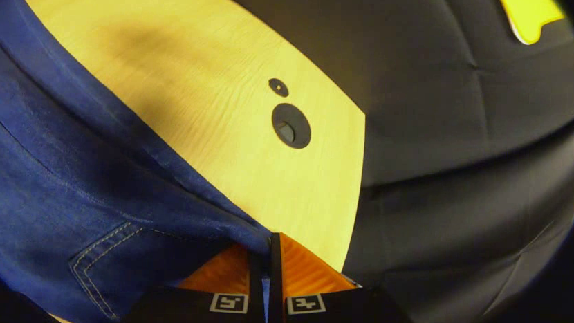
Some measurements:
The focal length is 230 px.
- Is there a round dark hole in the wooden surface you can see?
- Yes, there is a round dark hole in the wooden surface.
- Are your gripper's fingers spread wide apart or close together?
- Close together
- How distant is the spot near (x=104, y=270) from the spot near (x=208, y=228)? Round it.
- ~7 cm
- Relative to the camera, is point (x=339, y=149) nearer than the spot near (x=208, y=228)? (yes/no)
- no
- Looking at this photo, is point (x=119, y=102) or point (x=343, y=203) farther from where the picture was taken?
- point (x=343, y=203)
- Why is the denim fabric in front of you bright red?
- The denim isn't red; it's blue.
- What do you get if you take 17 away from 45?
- Taking 17 away from 45 leaves 28.
- Estimate the distance between the camera and the spot near (x=104, y=270). Round it.
- ~8 cm
